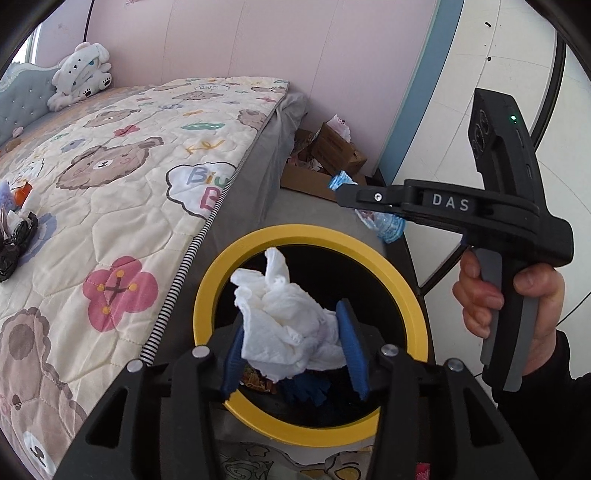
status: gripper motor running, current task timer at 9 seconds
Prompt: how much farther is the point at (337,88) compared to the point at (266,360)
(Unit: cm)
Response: 117.1

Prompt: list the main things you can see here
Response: bed, teddy bear, trash bin, crumpled tissue, cardboard box, handheld gripper

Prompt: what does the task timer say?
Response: 9 seconds

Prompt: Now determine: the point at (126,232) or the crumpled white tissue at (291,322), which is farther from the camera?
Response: point at (126,232)

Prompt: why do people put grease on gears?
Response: it cuts down friction and wear so the gears run smoothly and last longer.

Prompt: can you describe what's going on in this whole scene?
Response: a gripper is holding a crumpled white wad over a round bin with a yellow rim in a bedroom. next to it is a bed with a bear-patterned quilt and a white stuffed bear near the headboard. on the right, a hand holds another black gripper device with something blue and plasticky in its tip.

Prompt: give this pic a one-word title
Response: tidying

